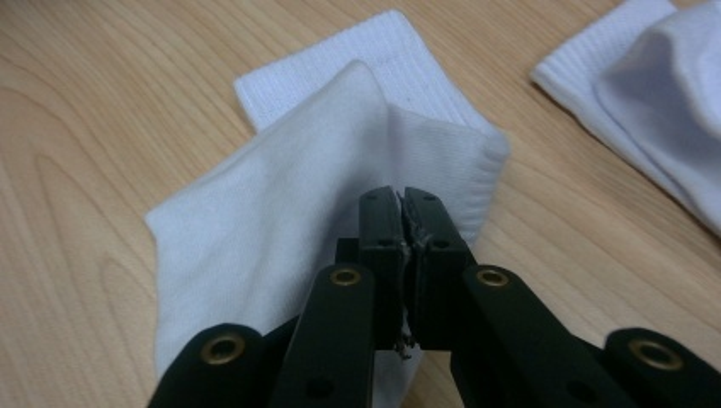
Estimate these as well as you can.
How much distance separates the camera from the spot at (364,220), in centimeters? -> It's about 8.7 cm away.
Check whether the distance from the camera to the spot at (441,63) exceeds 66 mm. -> yes
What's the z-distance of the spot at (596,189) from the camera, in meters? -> It's 0.124 m away.
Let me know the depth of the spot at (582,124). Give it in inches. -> I'd say 5.3 in.
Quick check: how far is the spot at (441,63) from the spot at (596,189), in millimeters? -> They're about 72 mm apart.
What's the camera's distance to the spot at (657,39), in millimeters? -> It's roughly 104 mm from the lens.
